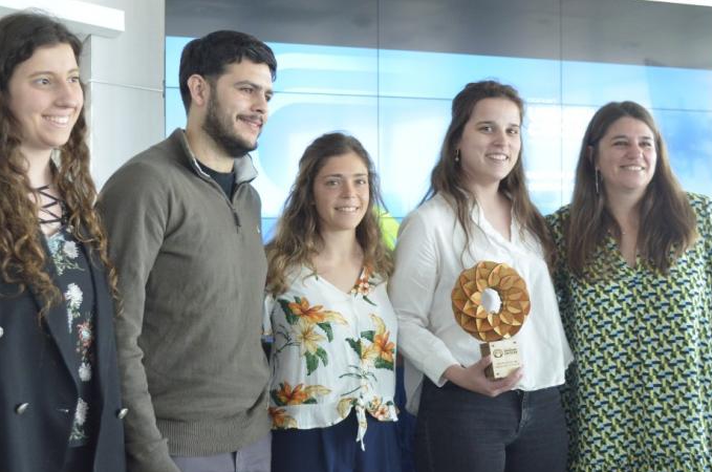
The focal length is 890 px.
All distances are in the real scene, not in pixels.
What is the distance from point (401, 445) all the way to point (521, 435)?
34cm

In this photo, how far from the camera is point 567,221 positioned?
7.87 feet

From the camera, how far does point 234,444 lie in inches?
72.9

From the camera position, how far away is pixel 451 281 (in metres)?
2.18

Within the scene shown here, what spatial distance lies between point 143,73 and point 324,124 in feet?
5.13

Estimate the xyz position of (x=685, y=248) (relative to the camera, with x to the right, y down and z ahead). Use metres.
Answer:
(0.82, 0.03, 2.25)

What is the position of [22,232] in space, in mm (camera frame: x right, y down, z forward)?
(-547, -6, 1441)

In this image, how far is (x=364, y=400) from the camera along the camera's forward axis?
6.63 ft

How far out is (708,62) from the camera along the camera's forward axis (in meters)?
8.47

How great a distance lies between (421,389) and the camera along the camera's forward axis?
2194 millimetres

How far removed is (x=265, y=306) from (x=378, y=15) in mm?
5599

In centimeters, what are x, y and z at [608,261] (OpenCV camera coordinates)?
(64, 6, 228)

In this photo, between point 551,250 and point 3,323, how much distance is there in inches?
55.7

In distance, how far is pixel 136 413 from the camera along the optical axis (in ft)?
5.48

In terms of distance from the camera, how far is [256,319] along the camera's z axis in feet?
6.39

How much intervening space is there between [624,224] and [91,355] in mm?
1426

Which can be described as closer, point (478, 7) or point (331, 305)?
point (331, 305)

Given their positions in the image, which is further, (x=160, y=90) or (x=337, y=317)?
(x=160, y=90)

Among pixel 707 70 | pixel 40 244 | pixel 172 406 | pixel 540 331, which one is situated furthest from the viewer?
pixel 707 70

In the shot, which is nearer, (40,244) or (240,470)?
(40,244)

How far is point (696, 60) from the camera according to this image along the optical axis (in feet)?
27.7

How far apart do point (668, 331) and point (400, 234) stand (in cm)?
70

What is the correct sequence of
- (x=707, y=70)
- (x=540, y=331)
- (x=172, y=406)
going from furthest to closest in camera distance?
(x=707, y=70)
(x=540, y=331)
(x=172, y=406)
